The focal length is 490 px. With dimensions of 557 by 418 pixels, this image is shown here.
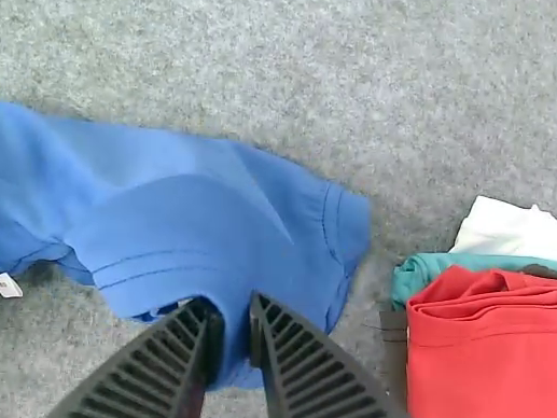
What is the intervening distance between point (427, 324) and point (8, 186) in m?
0.22

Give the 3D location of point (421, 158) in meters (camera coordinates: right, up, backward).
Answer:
(0.099, 0.035, -0.345)

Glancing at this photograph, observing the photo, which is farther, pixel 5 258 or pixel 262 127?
pixel 262 127

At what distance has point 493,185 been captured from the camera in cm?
35.1

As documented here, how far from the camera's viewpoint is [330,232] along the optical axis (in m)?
0.28

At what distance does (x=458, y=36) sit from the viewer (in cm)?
36.3

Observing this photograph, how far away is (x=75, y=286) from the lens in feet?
0.98

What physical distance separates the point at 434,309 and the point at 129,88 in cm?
23.1

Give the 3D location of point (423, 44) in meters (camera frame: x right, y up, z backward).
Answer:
(0.103, 0.117, -0.357)

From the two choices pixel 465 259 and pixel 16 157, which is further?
pixel 465 259

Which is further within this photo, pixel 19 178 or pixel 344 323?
pixel 344 323

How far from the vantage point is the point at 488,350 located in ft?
0.85

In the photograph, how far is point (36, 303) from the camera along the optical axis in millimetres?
294

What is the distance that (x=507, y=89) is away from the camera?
0.36 meters

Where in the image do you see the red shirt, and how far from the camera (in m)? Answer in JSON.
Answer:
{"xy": [501, 364], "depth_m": 0.259}

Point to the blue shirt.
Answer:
[168, 224]

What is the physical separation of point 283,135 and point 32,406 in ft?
0.76

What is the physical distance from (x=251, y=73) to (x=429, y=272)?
174mm

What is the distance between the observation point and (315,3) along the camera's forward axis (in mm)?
349
